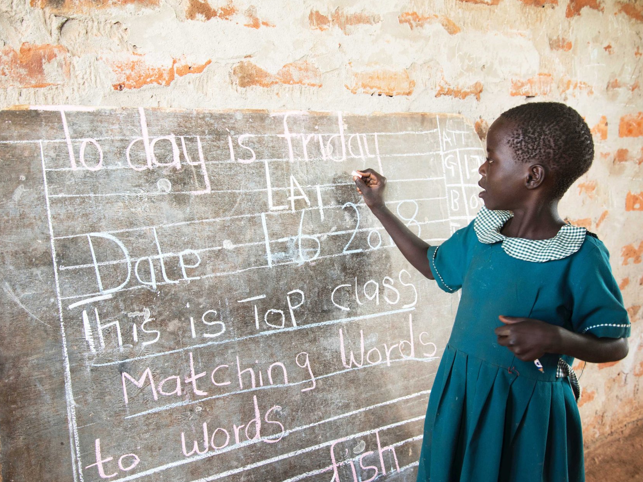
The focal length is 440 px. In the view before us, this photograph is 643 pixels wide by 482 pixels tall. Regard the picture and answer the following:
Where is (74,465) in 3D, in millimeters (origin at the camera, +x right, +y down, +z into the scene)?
(-627, 569, 1135)

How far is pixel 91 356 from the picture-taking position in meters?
1.14

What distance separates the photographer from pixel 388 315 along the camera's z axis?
1.50 m

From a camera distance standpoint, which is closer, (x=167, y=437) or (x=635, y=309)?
(x=167, y=437)

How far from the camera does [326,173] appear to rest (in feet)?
4.53

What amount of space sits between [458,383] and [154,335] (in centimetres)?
82

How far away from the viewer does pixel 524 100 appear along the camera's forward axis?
5.71ft

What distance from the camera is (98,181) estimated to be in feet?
3.71

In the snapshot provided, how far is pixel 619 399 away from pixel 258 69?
2335mm

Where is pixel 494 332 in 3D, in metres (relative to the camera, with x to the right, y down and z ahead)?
(0.44, 0.23, 1.11)

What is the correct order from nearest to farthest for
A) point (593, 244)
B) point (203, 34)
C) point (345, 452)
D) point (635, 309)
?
point (593, 244) → point (203, 34) → point (345, 452) → point (635, 309)

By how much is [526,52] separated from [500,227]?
3.09 ft

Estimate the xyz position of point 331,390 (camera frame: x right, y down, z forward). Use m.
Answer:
(0.03, 0.48, 1.43)

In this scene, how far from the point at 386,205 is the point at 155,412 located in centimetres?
93

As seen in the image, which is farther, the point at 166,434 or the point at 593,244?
the point at 166,434

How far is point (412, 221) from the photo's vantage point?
1.51 metres

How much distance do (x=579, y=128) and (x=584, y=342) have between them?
0.50 meters

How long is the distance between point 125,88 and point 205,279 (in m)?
0.55

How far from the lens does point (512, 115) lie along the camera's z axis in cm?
110

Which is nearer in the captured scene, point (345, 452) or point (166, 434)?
point (166, 434)

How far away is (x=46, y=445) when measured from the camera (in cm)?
111

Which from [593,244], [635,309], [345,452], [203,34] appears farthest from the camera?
[635,309]

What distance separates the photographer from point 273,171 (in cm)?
132
